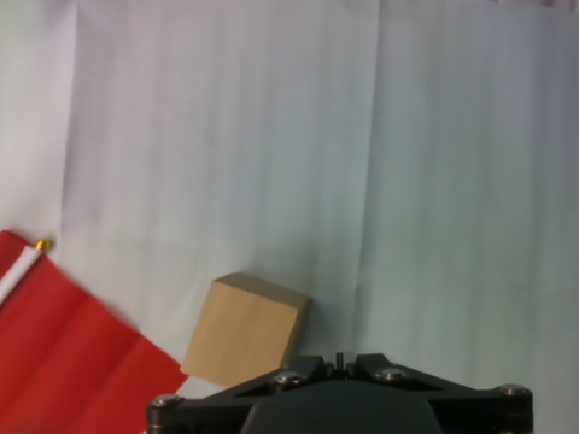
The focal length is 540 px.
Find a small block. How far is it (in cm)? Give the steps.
Position in the image: (246, 330)
Edges: (199, 317), (291, 350)
Size in pixels = sqrt((291 - 199)^2 + (350 - 317)^2) = 98 px
True size: about 6.1 cm
Depth = focal length * true size / size in pixels = 540 * 6.1 / 98 = 33.6 cm
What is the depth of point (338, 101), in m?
0.394
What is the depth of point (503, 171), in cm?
39.3
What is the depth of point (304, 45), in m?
0.394
